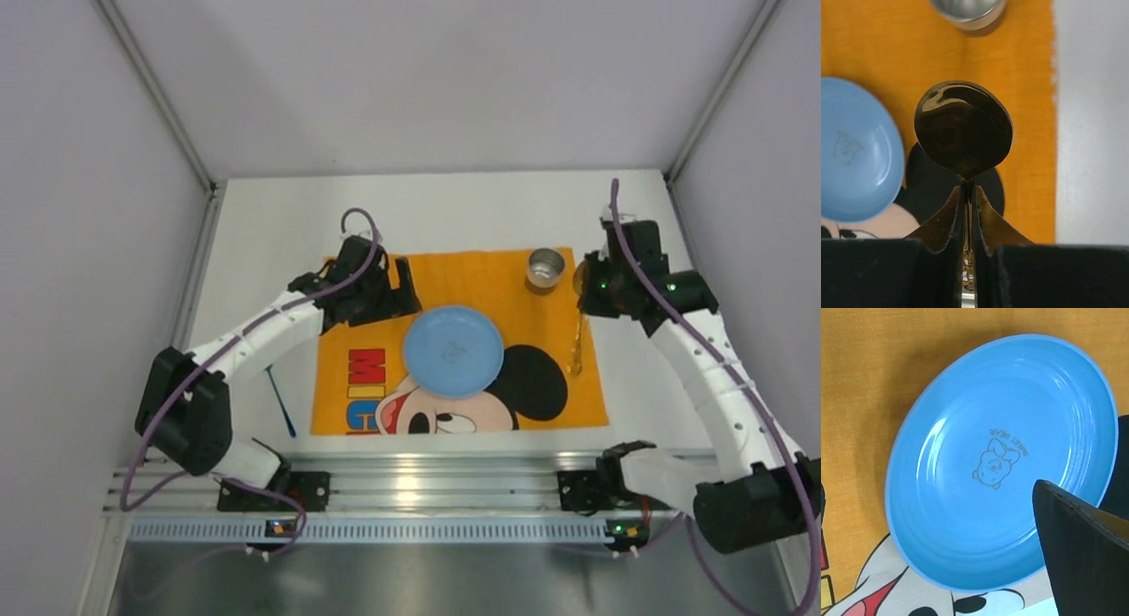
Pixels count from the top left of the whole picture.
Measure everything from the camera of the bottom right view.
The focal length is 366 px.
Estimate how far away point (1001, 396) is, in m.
0.266
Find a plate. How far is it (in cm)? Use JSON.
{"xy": [1003, 462], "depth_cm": 28.7}
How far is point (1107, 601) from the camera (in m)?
0.087
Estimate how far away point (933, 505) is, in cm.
27.1
